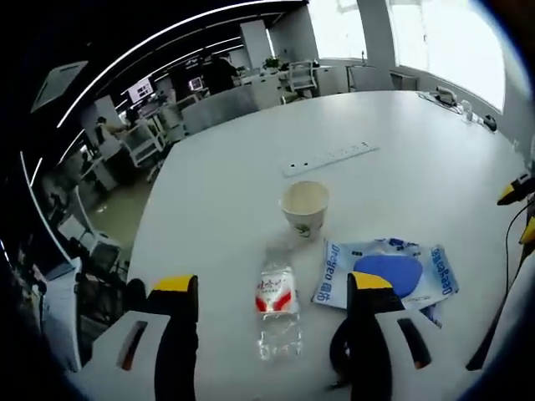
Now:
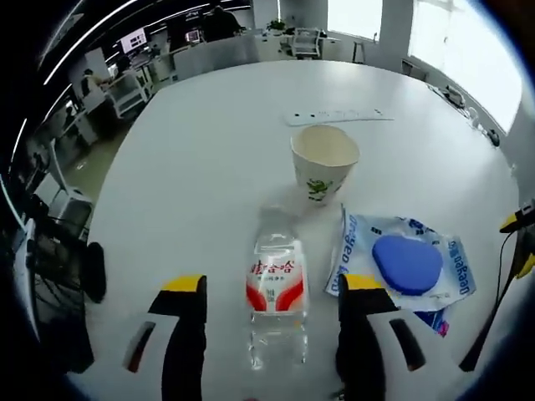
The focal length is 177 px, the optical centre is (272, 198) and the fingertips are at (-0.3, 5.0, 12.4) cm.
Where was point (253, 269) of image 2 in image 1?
[259, 286]
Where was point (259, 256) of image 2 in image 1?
[262, 278]
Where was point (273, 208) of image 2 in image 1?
[274, 245]
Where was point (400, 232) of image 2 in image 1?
[380, 251]
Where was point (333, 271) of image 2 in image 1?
[318, 286]
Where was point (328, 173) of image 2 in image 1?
[308, 219]
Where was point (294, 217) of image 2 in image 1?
[288, 250]
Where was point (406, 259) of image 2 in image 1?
[385, 272]
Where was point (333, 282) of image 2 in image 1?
[319, 294]
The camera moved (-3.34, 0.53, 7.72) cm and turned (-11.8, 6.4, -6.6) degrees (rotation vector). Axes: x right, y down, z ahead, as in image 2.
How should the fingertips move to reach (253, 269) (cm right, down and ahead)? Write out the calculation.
In image 1: (259, 286)
Lens distortion: too large to triangulate
Estimated depth ~ 13.0 cm
Right of the camera ~ -1.5 cm
Down from the camera ~ 5.5 cm
Offset = (right, down, depth) - fingertips = (-1.5, 5.5, 13.0) - (-0.3, 5.0, 12.4) = (-1.2, 0.5, 0.6) cm
Is that point where the fingertips would close? maybe
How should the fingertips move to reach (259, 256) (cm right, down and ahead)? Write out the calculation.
In image 1: (262, 278)
Lens distortion: too large to triangulate
Estimated depth ~ 13.5 cm
Right of the camera ~ -1.0 cm
Down from the camera ~ 4.6 cm
Offset = (right, down, depth) - fingertips = (-1.0, 4.6, 13.5) - (-0.3, 5.0, 12.4) = (-0.7, -0.4, 1.1) cm
Is that point where the fingertips would close? maybe
